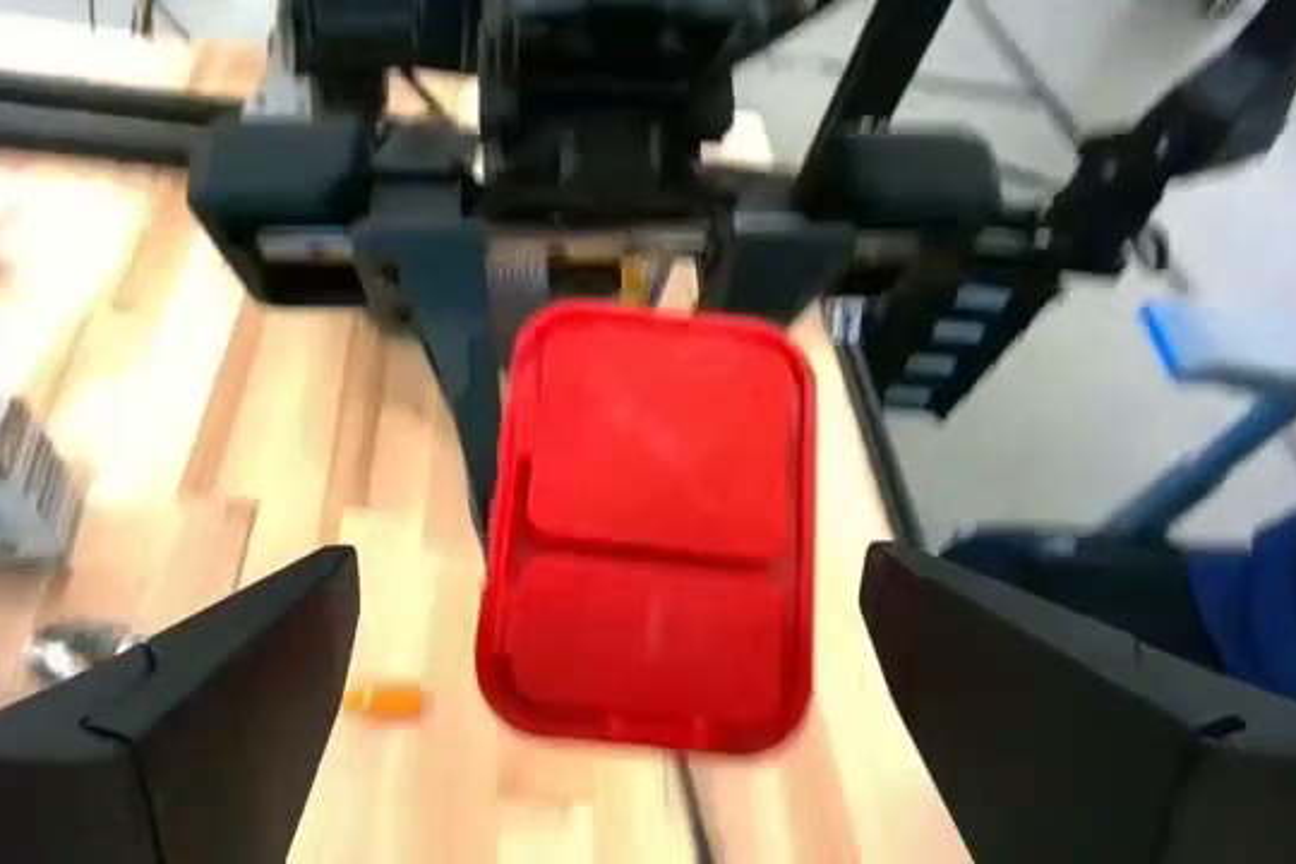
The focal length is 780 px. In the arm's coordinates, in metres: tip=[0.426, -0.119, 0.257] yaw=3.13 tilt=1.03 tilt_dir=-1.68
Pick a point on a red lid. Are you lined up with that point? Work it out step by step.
Red lid: pixel (644, 637)
Going straight down, the gripper lands at: (614, 574)
Gap right in the picture ≈ 0.005 m
Gap up in the picture ≈ -0.007 m
Picture right, in the arm's axes = (cos(yaw), sin(yaw)) = (cos(3.13), sin(3.13)) = (-1.000, 0.012)
Picture up, in the arm's axes = (-sin(yaw), cos(yaw)) = (-0.012, -1.000)
Move = gap right × picture right + gap up × picture up = 0.005 × (-1.000, 0.012) + (-0.007) × (-0.012, -1.000) = (-0.005, 0.007) m
New position = tip + move = (0.426, -0.119) + (-0.005, 0.007) = (0.421, -0.112) m
Length of the move = √((-0.005)² + 0.007²) = 0.009 m
Lined up (within 0.02 m)? 0.009 < 0.02, so yes
